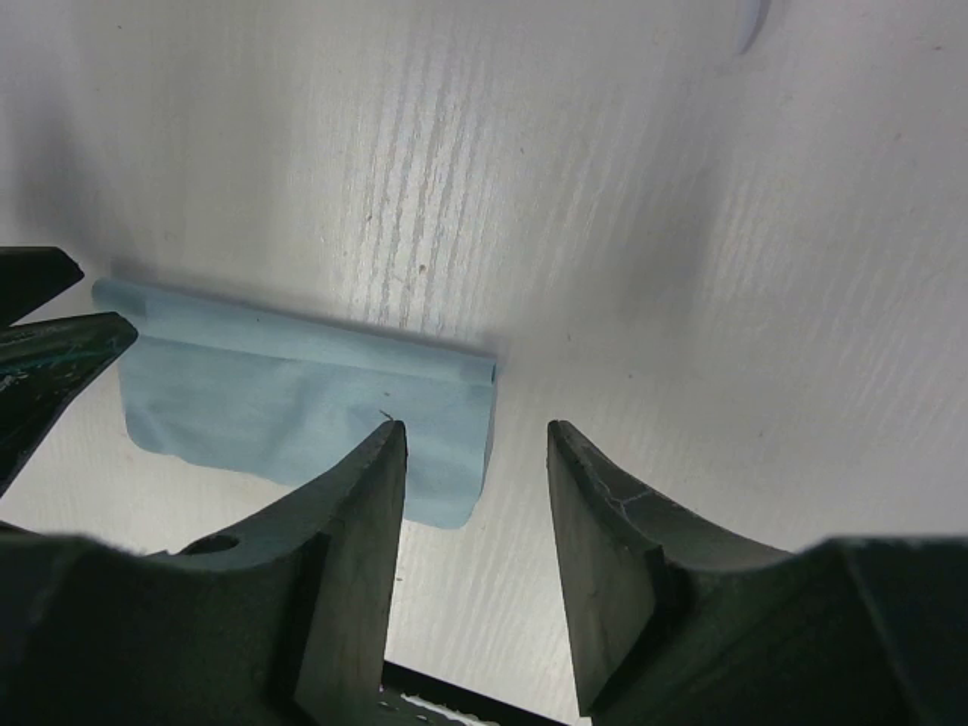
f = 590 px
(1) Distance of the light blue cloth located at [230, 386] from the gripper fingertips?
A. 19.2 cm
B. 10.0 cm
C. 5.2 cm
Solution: B. 10.0 cm
